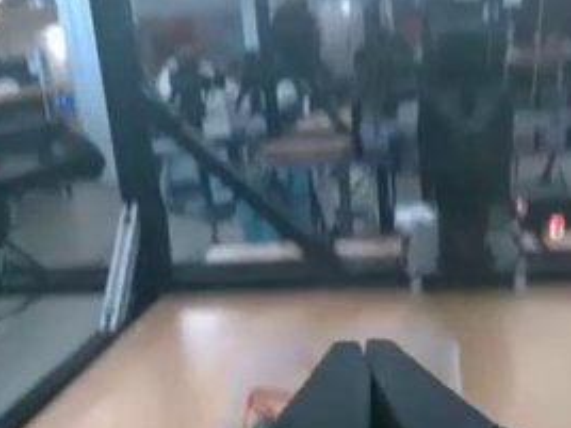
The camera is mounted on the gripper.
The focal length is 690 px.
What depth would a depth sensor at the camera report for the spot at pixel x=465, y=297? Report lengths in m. Approximately 0.718 metres
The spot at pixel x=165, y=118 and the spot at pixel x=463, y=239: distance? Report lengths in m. Approximately 0.360 metres
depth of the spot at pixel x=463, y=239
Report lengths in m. Approximately 0.737 metres
